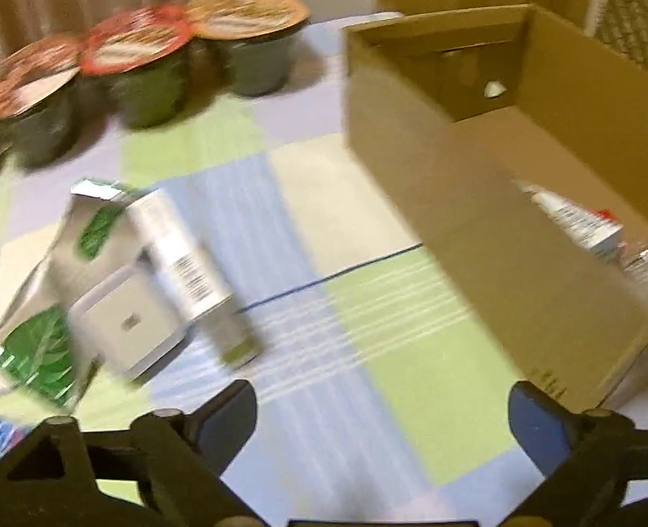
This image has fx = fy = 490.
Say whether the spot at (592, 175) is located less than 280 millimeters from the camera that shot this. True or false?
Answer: false
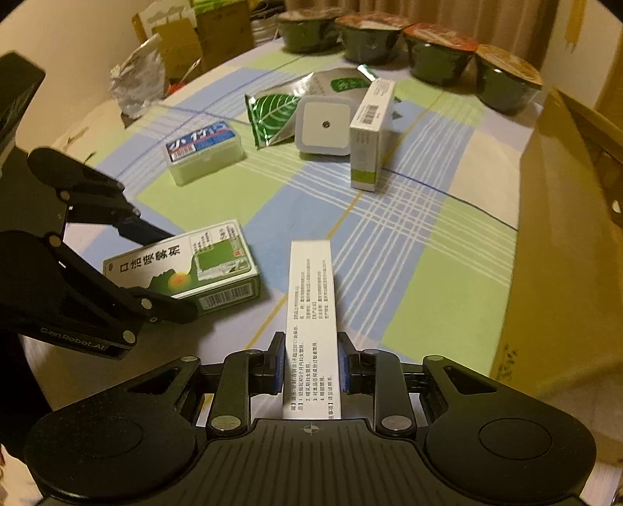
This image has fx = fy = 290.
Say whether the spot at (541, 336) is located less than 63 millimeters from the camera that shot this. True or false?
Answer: false
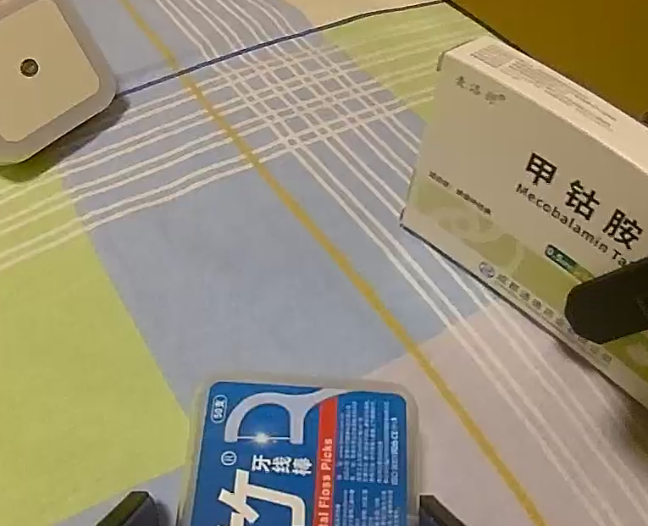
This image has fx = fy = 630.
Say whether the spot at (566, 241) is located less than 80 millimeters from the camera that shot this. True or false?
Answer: false
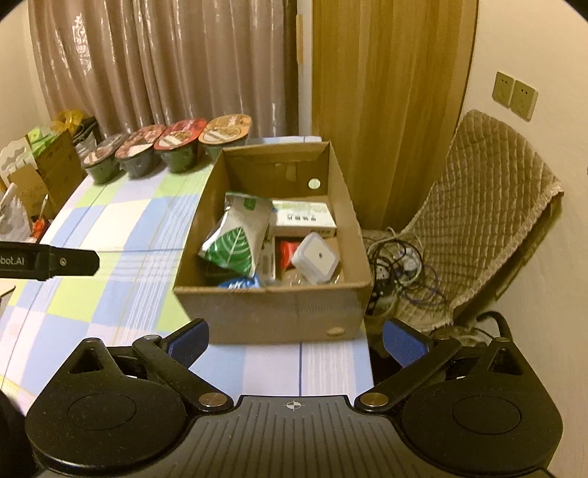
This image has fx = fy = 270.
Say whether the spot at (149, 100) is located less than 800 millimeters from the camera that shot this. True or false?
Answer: false
